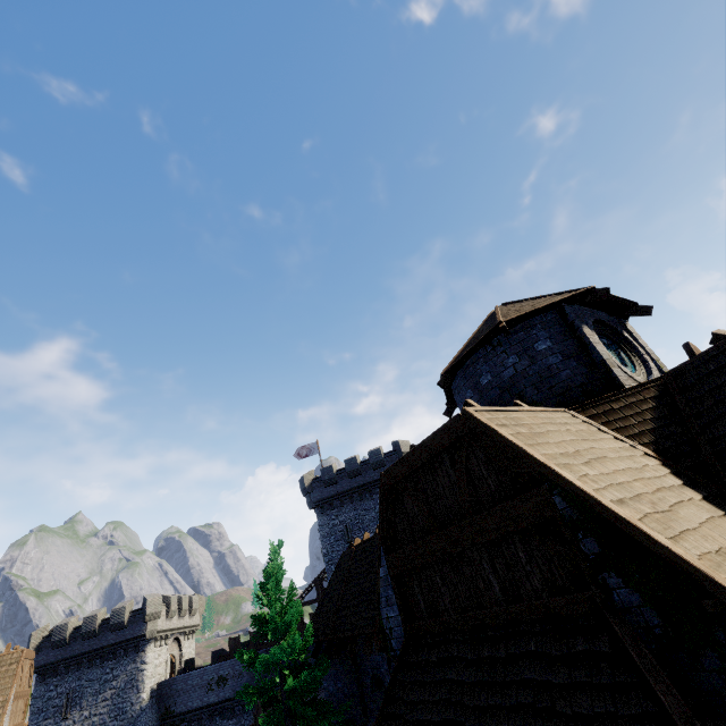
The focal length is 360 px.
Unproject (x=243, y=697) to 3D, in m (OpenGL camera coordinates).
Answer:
(-4.34, -12.11, -13.16)

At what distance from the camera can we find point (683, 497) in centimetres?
511

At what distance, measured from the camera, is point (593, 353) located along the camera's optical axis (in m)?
8.63

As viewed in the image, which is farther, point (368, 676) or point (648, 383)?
point (368, 676)

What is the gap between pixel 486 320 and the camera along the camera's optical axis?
12.7 metres

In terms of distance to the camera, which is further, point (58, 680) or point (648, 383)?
point (58, 680)

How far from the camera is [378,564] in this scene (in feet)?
26.7

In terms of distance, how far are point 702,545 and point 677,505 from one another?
94 cm

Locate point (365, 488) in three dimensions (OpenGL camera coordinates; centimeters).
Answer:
(27, -1192, -3453)

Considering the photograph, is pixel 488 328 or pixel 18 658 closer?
pixel 488 328

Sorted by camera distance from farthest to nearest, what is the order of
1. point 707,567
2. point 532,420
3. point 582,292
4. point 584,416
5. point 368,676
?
point 368,676 > point 582,292 > point 584,416 > point 532,420 > point 707,567

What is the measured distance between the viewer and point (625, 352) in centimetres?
1018

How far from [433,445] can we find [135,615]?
41408 millimetres

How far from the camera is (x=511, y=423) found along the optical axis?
6266 mm

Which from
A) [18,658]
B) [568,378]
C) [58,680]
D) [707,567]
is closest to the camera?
[707,567]

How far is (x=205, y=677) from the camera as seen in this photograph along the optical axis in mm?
32188

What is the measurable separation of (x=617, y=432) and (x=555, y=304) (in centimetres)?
368

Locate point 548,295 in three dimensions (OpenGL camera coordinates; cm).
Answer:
(548, 200, -1073)

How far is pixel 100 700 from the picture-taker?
102ft

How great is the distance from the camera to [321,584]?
120ft

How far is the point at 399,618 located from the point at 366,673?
29.0ft

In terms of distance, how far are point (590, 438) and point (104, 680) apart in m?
45.3

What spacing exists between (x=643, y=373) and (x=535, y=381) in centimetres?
321
